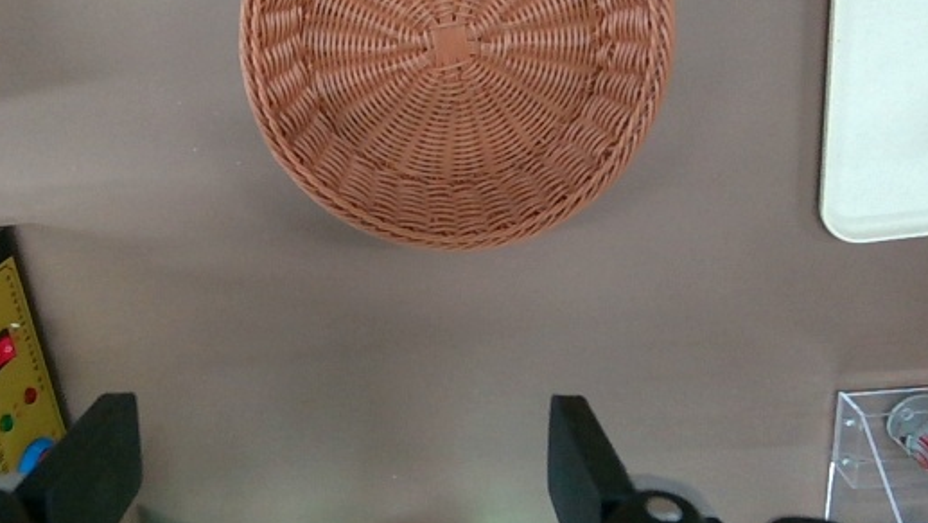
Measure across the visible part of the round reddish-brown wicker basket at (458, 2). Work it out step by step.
Real span ≈ 28.8 cm
Edges: (243, 31), (672, 31)
Apparent span = 672 - 243 = 429 px
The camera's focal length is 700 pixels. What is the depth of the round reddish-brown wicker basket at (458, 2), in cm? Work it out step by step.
Depth = focal length * real span / apparent span = 700 * 28.8 / 429 = 47.0 cm
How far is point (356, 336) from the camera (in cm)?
61.0
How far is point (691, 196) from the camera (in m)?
0.557
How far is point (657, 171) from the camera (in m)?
0.551
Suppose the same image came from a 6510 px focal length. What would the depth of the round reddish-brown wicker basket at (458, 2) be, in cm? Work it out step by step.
Depth = focal length * real span / apparent span = 6510 * 28.8 / 429 = 437.0 cm
